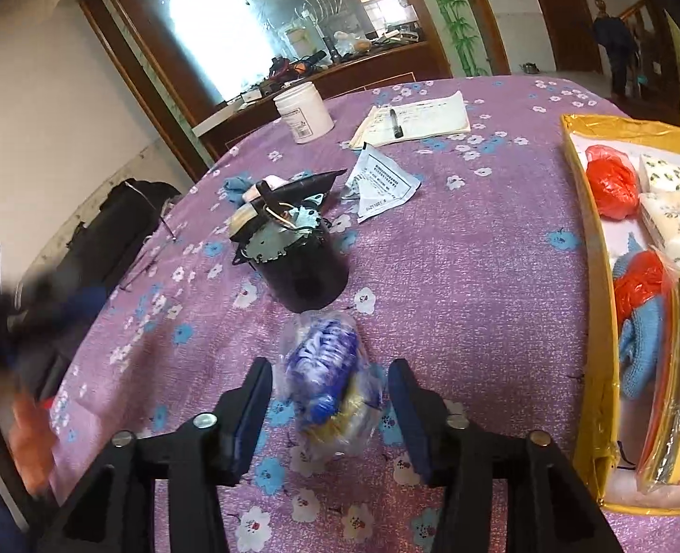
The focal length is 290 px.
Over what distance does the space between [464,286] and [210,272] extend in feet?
0.863

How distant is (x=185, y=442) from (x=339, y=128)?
551 millimetres

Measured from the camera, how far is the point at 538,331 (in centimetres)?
12.8

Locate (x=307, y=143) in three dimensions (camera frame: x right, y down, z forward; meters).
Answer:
(-0.059, -0.252, 0.511)

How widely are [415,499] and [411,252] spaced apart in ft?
0.519

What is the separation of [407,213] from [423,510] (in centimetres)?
21.4

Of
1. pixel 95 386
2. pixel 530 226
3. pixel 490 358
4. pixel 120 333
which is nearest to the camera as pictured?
pixel 490 358

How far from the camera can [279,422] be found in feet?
0.498

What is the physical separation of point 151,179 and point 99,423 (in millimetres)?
1731

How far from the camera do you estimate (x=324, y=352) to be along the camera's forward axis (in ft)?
0.474

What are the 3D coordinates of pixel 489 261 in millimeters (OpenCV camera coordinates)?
(98, -11, 174)

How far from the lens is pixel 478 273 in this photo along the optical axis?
0.558ft

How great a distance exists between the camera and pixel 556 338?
4.74 inches

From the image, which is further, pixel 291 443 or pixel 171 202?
pixel 171 202

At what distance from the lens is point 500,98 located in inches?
14.53

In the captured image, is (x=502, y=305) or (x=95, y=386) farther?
(x=95, y=386)

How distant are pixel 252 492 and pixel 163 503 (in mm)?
80

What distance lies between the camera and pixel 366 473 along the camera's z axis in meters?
0.114

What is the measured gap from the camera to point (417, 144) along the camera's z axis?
13.26 inches

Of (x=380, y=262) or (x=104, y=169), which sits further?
(x=104, y=169)

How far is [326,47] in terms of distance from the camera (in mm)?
998

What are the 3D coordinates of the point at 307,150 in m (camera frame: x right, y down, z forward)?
(-0.055, -0.221, 0.476)

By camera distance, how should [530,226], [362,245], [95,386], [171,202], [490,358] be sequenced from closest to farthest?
[490,358]
[530,226]
[362,245]
[95,386]
[171,202]
